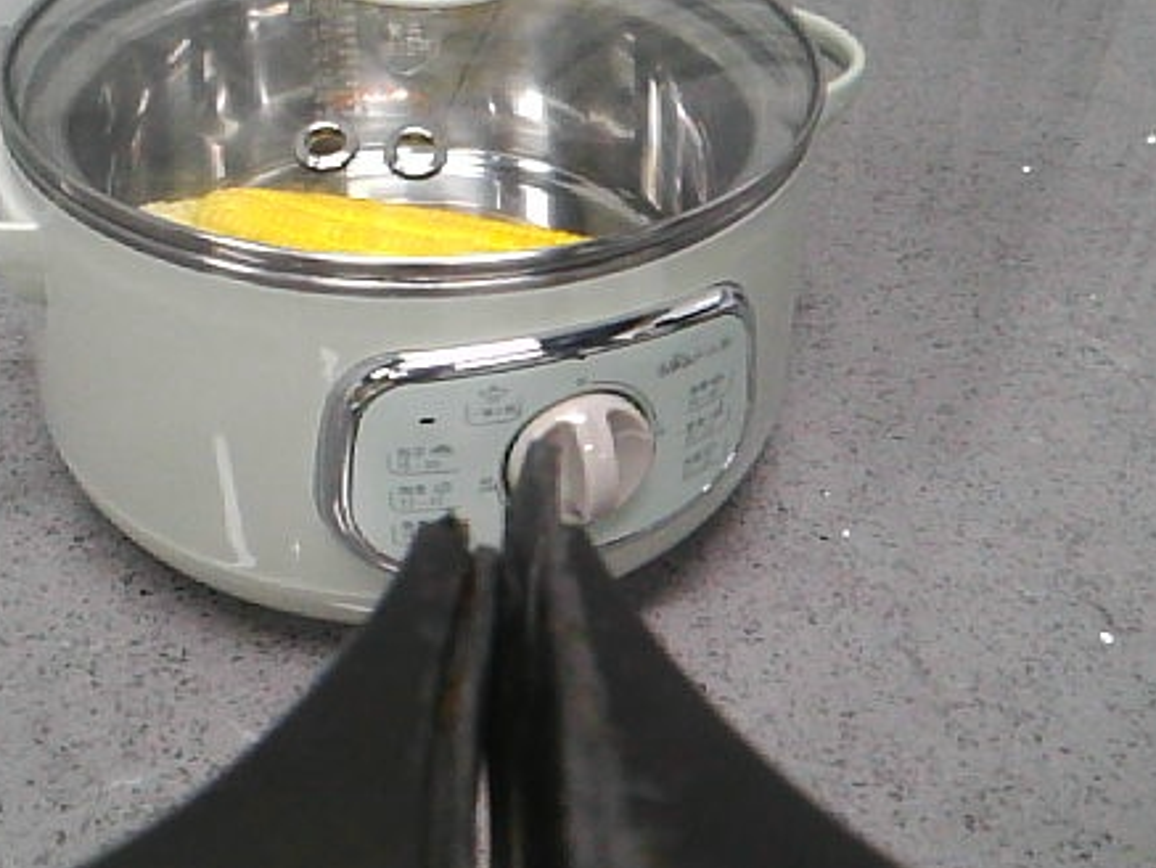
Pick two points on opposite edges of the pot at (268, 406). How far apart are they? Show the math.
Real span ≈ 24.5 cm
Opposite edges: (9, 48), (768, 428)
Span in the image = √((768 - 9)² + (428 - 48)²) = 849 px
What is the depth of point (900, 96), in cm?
68.4
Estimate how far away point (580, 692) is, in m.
0.09
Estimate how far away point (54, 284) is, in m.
0.34
